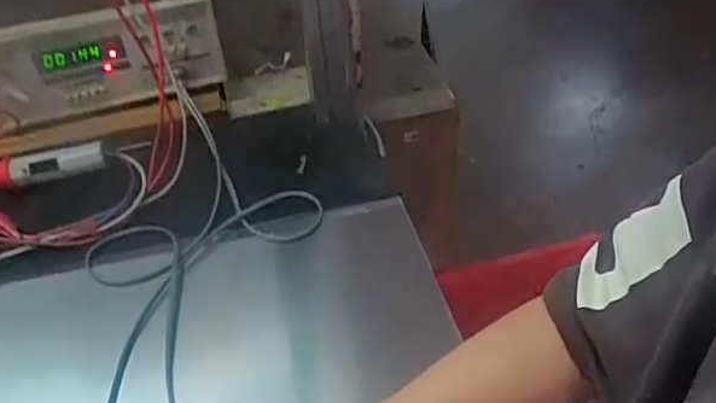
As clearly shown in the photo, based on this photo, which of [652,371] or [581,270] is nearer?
[652,371]

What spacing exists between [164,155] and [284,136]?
0.567ft

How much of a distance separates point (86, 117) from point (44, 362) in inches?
11.66

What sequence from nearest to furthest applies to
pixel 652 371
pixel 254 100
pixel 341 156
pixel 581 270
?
pixel 652 371, pixel 581 270, pixel 254 100, pixel 341 156

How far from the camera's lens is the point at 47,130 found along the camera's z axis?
834mm

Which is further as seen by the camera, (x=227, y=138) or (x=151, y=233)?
(x=227, y=138)

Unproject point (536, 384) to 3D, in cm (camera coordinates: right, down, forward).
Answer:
(11.7, 12.0, 45.1)

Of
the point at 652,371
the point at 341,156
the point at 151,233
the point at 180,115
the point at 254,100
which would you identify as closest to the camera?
the point at 652,371

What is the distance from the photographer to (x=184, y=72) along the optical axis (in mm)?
857

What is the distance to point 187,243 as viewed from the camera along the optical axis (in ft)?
2.275

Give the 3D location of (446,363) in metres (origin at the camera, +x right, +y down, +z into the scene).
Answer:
(0.058, 0.108, 0.455)

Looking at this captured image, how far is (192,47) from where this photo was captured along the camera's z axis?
851mm

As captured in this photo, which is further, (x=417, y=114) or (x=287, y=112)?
(x=417, y=114)

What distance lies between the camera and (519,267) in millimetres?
1311

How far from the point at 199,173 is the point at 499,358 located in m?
0.514

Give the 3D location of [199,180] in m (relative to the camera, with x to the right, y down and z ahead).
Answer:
(-0.201, -0.027, 0.861)

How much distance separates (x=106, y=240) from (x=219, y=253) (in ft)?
0.386

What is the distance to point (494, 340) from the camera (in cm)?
46.6

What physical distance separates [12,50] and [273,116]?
1.047ft

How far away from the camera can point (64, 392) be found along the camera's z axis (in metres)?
0.712

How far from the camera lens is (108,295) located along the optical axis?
671 millimetres

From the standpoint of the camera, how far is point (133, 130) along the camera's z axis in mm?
822

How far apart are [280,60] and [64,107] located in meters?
0.310
